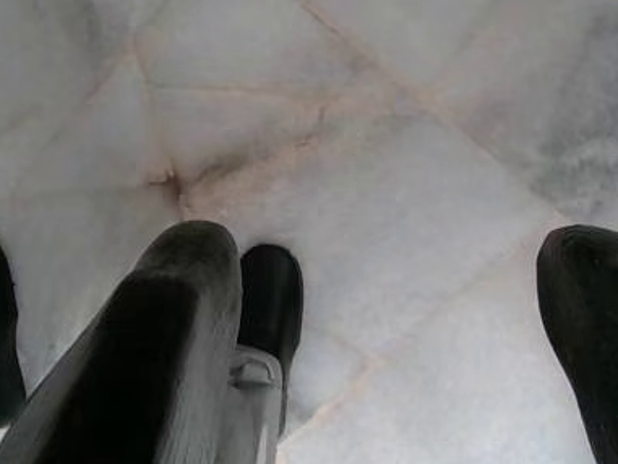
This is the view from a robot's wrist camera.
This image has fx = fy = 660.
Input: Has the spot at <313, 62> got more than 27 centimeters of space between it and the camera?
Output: Yes.
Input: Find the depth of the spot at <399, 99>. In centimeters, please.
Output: 64.2 centimeters.
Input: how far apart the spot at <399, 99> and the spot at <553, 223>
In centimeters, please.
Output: 19.1 centimeters.
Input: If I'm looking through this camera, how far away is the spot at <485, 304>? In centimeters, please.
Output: 64.2 centimeters.
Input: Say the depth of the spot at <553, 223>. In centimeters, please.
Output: 63.9 centimeters.
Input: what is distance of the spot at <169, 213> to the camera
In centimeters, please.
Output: 65.4 centimeters.
